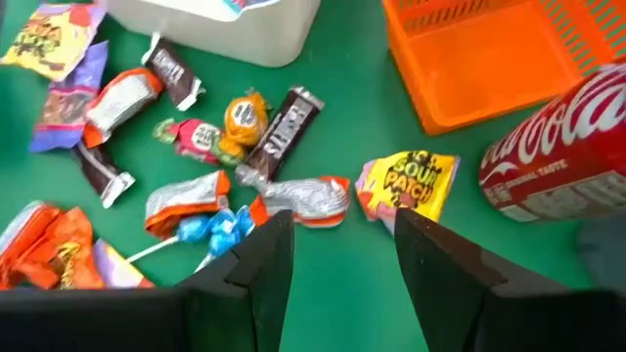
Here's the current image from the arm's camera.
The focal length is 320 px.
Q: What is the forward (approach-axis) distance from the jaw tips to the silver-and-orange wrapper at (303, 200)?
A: 0.102 m
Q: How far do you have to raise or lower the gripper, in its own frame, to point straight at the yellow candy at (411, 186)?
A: Down: 0.023 m
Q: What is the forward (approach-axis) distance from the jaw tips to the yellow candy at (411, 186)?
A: 0.094 m
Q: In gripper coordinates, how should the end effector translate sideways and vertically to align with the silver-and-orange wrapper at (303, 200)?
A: Left: 0.015 m, down: 0.037 m
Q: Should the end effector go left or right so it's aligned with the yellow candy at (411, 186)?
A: Right
